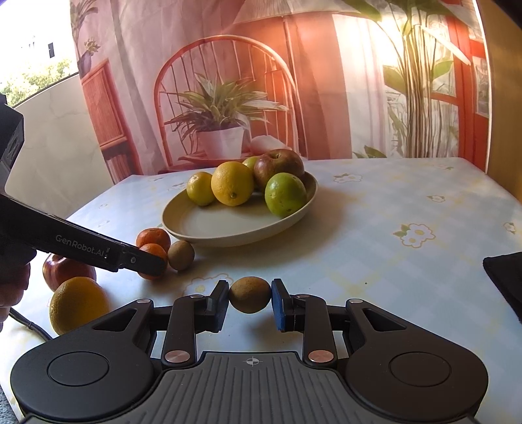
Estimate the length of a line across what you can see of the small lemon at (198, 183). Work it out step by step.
Physical span ≈ 4.7 cm
Endpoints: (197, 172), (202, 205)
Apparent span = √((202 - 197)² + (205 - 172)²) = 33 px
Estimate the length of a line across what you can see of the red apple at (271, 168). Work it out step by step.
Physical span ≈ 6.1 cm
Endpoints: (254, 175), (301, 158)
Apparent span = √((301 - 254)² + (175 - 158)²) = 50 px
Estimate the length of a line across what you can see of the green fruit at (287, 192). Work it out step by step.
Physical span ≈ 4.4 cm
Endpoints: (266, 203), (303, 184)
Apparent span = √((303 - 266)² + (203 - 184)²) = 42 px
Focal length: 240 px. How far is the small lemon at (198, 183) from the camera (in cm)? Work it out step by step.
Depth = focal length · physical span / apparent span = 240 · 4.7 / 33 = 34.2 cm
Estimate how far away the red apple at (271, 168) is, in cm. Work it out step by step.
Depth = focal length · physical span / apparent span = 240 · 6.1 / 50 = 29.3 cm
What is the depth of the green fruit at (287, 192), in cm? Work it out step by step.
Depth = focal length · physical span / apparent span = 240 · 4.4 / 42 = 25.1 cm
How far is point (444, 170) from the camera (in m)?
0.309
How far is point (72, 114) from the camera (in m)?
0.772
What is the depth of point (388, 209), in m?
0.249
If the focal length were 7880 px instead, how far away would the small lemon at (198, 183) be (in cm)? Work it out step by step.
Depth = focal length · physical span / apparent span = 7880 · 4.7 / 33 = 1122.3 cm
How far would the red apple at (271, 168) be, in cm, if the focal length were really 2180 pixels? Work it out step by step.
Depth = focal length · physical span / apparent span = 2180 · 6.1 / 50 = 266.0 cm
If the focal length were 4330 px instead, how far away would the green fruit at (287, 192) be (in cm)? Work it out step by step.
Depth = focal length · physical span / apparent span = 4330 · 4.4 / 42 = 453.6 cm
